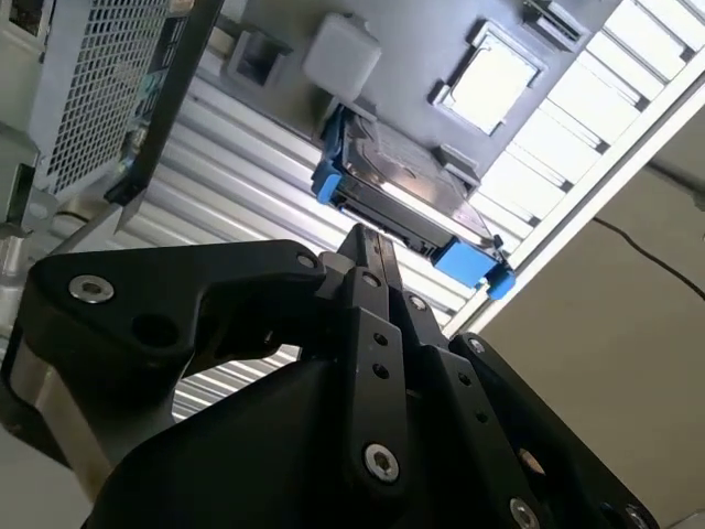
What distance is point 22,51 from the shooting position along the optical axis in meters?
0.16

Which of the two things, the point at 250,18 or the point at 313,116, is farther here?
the point at 313,116

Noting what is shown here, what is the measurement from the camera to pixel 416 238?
8.85 inches

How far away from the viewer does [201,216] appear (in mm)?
387

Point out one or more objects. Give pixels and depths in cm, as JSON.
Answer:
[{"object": "disk", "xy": [407, 205], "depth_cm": 21.6}]

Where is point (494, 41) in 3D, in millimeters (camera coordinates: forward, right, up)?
(298, 98, 153)

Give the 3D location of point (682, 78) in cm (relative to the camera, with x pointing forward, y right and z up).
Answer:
(32.6, 25.0, 14.0)

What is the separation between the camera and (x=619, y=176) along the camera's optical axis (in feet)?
1.20

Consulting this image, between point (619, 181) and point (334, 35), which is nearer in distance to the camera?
point (334, 35)

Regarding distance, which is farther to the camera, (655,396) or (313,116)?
(655,396)

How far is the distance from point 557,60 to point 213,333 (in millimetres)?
327

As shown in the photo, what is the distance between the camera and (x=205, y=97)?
0.33 m

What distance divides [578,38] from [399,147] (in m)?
0.14

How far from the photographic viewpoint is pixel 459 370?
0.09 meters

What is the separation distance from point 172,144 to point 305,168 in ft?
0.36

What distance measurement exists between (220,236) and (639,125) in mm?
365

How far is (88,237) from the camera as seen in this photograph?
28.6 centimetres

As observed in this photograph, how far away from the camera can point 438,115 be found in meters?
0.33
